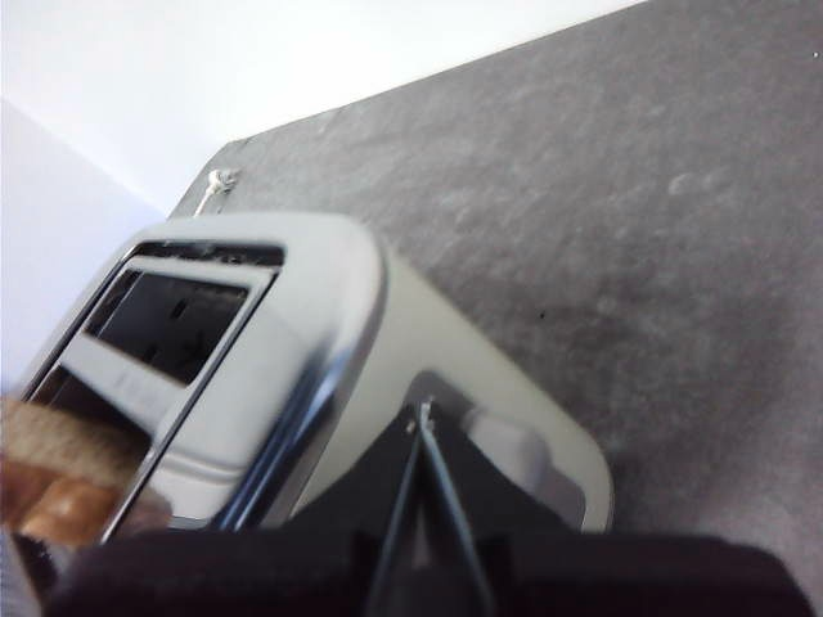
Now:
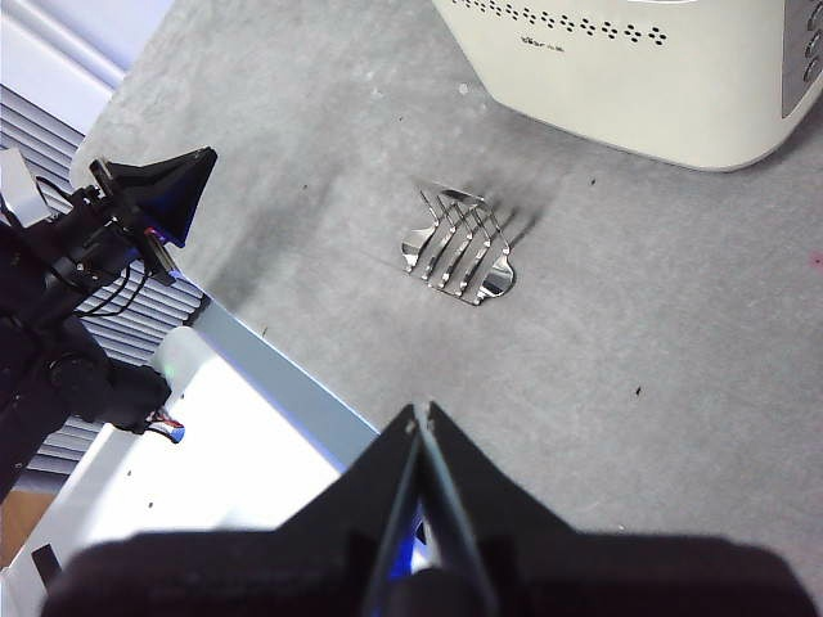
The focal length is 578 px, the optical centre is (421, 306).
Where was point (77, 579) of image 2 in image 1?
on the gripper
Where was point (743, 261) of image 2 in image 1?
out of view
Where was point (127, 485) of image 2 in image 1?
out of view
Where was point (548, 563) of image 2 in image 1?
on the gripper
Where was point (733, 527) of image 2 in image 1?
out of view
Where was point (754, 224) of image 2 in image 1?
out of view
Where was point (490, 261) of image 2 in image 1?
out of view
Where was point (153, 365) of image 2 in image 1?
out of view
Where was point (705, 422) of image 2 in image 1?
out of view
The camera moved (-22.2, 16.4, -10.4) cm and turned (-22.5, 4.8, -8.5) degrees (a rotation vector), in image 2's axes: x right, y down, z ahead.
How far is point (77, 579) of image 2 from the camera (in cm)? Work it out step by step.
Same point in image 1: it moves with the camera, so can't triangulate
Depth by eye ≈ 5.3 cm
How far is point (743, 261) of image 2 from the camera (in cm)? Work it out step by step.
Same point in image 1: out of view, so can't triangulate
Depth by eye ≈ 37.4 cm
